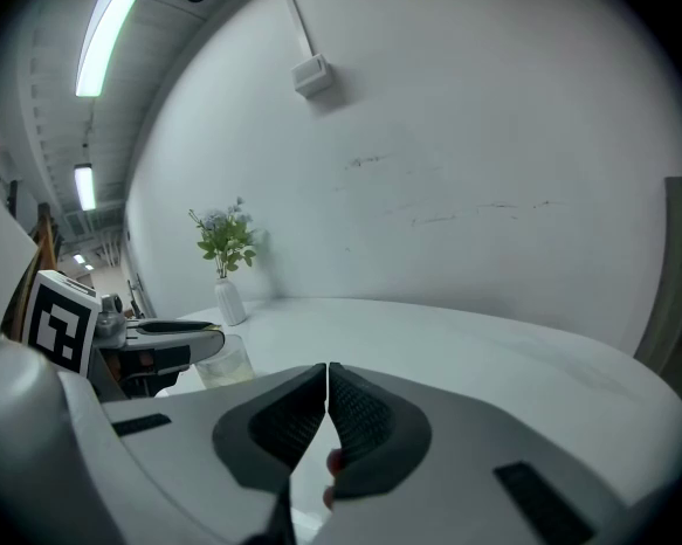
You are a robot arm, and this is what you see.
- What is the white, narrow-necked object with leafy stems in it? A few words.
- A white vase
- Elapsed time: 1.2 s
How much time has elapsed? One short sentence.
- The elapsed time is 1.2 s.
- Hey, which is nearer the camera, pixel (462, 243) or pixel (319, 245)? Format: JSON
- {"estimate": "pixel (462, 243)"}
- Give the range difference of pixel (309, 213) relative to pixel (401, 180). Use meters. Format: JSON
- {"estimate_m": 0.101}
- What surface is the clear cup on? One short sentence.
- It is on a white tabletop.
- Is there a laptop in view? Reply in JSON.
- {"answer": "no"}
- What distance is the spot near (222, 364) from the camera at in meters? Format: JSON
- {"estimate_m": 0.145}
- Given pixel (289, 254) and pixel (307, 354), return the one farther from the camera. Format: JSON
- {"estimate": "pixel (289, 254)"}
